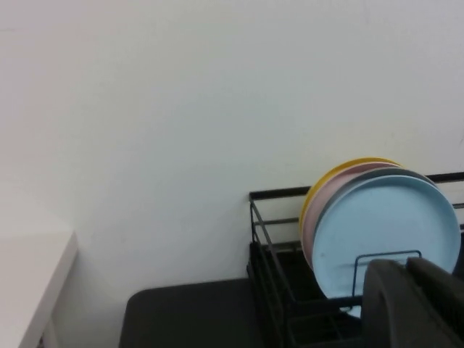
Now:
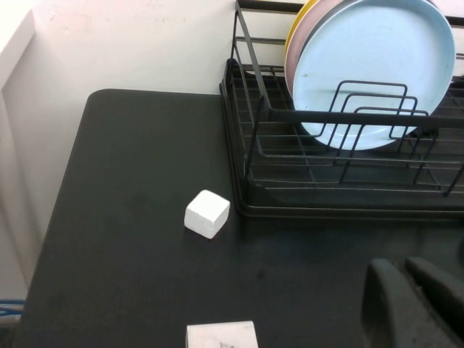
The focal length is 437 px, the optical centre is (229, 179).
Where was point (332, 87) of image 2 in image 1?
[350, 261]
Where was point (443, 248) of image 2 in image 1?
out of view
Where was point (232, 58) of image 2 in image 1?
[254, 241]
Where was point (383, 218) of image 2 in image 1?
out of view
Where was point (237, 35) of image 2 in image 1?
[255, 222]
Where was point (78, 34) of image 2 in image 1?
[116, 245]
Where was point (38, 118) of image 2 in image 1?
[81, 326]
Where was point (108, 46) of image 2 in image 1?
[142, 251]
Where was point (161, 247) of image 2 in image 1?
out of view
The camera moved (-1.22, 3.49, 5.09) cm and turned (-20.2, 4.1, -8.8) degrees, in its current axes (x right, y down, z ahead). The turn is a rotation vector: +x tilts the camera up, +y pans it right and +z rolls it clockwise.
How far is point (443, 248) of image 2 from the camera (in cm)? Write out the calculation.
Match in image 1: out of view, so can't triangulate
Depth ≈ 47.7 cm
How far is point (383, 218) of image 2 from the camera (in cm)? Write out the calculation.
Match in image 1: out of view, so can't triangulate
Depth ≈ 50.0 cm
